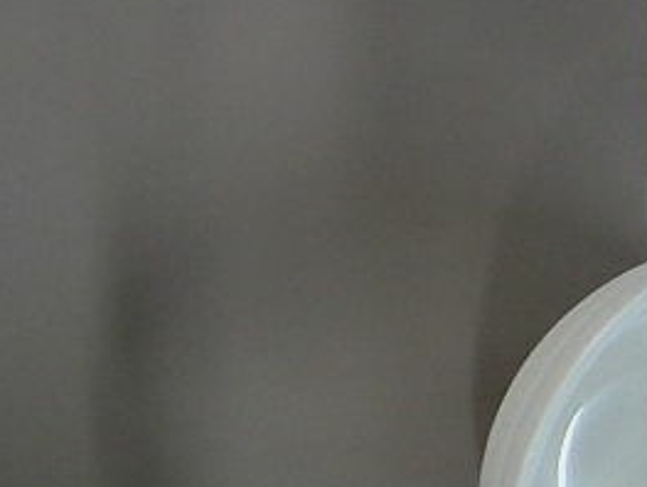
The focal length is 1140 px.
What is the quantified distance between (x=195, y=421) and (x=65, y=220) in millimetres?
63

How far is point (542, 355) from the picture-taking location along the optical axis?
0.276 metres

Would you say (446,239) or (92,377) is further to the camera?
(446,239)

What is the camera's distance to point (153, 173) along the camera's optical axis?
291 millimetres

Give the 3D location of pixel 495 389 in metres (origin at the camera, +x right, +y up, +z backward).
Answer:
(0.048, -0.041, -0.320)

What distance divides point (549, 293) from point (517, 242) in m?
0.018

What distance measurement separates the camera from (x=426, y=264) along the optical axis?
31.2cm

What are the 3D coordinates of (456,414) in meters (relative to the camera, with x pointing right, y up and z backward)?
(0.037, -0.047, -0.318)

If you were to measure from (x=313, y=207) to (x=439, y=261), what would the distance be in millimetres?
38

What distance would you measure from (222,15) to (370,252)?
73 millimetres

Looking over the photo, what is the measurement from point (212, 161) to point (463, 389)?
0.309 feet

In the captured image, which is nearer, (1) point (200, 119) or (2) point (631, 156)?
(1) point (200, 119)

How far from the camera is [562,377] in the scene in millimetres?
249

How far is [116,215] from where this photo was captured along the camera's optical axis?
0.951 ft

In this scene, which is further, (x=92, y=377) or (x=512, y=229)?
(x=512, y=229)

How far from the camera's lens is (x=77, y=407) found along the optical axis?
0.292 m

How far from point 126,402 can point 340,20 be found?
0.114m

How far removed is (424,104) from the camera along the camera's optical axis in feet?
1.008

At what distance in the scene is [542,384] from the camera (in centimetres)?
25.9

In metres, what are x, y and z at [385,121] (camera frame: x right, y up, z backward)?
(0.016, 0.032, -0.305)

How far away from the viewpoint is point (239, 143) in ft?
0.971
